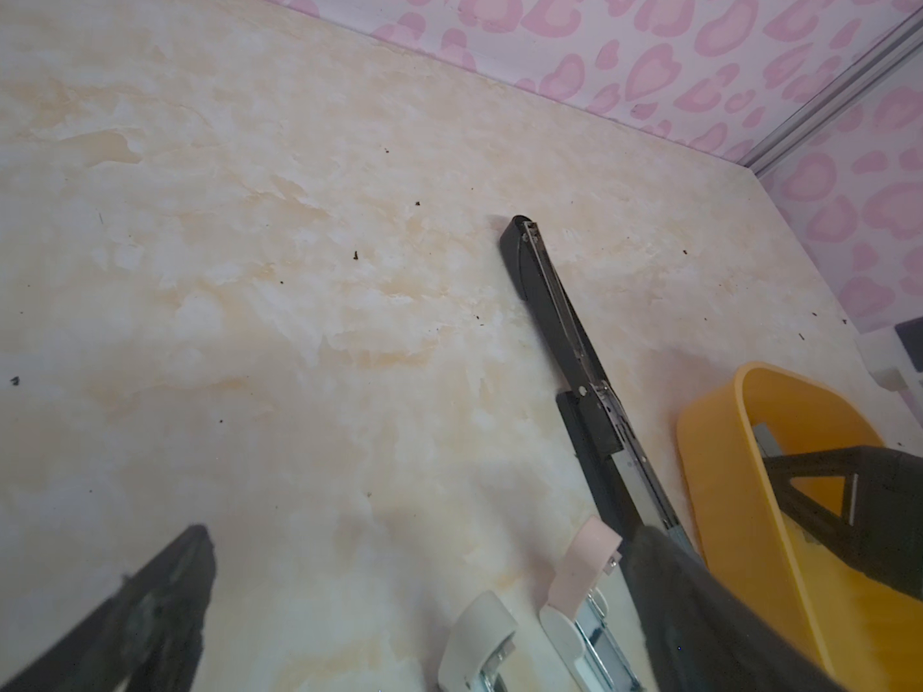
Prompt: Taking the yellow tray near (886, 641) as reference, does the long black stapler near (631, 501) lie to the right or left of it in the picture?
a. left
b. right
Response: a

Prompt: For reaching the yellow tray near (886, 641), does the long black stapler near (631, 501) go up or down in the picture?
a. down
b. up
Response: a

